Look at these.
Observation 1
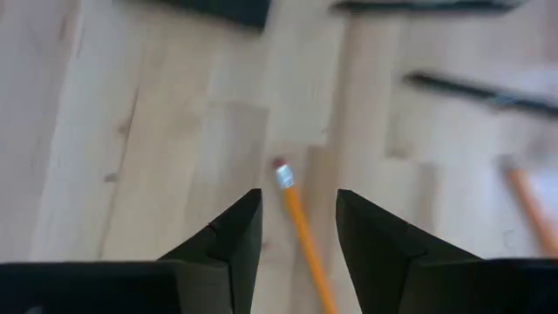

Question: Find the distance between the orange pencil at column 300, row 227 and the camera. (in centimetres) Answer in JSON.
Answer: {"answer_cm": 19.4}

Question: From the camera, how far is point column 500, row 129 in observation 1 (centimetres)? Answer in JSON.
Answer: {"answer_cm": 21.3}

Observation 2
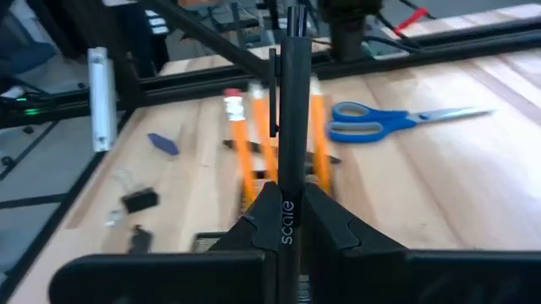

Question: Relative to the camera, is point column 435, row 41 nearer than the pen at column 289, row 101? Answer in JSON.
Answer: {"answer": false}

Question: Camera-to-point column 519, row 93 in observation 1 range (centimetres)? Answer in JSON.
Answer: {"answer_cm": 21.6}

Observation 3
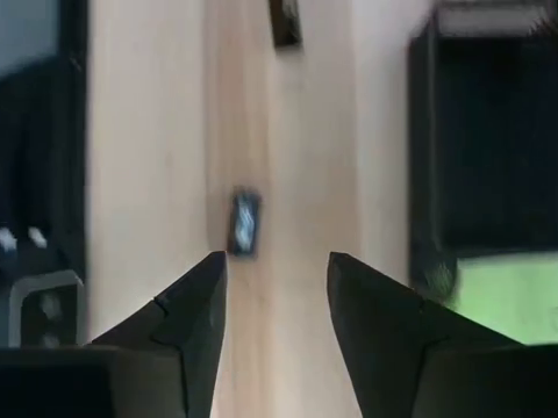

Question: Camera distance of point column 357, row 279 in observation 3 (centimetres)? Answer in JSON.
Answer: {"answer_cm": 8.7}

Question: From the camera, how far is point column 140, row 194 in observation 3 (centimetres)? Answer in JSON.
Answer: {"answer_cm": 18.8}

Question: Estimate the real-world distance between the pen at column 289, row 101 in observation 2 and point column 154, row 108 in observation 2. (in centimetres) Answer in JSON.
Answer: {"answer_cm": 41.3}

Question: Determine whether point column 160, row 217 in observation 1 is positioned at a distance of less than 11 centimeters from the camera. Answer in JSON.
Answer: {"answer": false}

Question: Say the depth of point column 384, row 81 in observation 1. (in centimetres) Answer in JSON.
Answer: {"answer_cm": 20.5}

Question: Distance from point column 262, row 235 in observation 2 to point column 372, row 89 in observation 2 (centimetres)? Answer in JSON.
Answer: {"answer_cm": 37.3}

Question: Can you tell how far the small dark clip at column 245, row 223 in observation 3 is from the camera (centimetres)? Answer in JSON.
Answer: {"answer_cm": 18.3}

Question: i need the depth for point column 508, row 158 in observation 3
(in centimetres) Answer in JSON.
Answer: {"answer_cm": 18.6}

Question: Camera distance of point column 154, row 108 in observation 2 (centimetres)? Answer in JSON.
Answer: {"answer_cm": 44.9}

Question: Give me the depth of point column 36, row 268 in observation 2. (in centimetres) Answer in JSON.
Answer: {"answer_cm": 24.9}

